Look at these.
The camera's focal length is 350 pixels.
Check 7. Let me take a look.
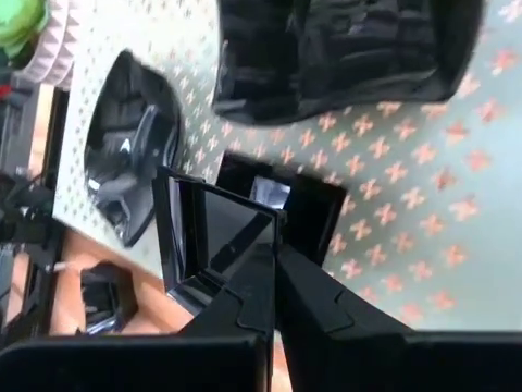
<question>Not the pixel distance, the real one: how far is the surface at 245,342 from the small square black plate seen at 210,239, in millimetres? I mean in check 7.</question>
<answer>Roughly 89 mm.</answer>
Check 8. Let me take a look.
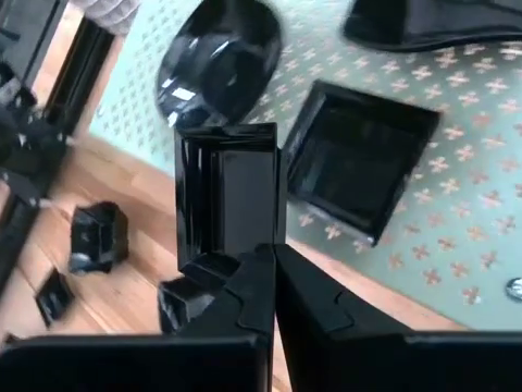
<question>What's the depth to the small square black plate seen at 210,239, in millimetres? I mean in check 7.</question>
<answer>Roughly 121 mm.</answer>
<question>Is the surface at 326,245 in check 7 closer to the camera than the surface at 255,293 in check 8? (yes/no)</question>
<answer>No.</answer>
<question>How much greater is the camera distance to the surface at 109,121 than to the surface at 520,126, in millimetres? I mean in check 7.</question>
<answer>Roughly 87 mm.</answer>
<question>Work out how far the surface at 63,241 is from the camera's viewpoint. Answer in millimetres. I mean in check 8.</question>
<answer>Roughly 498 mm.</answer>
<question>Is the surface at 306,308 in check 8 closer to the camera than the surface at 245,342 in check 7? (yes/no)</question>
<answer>No.</answer>
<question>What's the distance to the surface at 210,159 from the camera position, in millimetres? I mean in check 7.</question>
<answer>Roughly 188 mm.</answer>
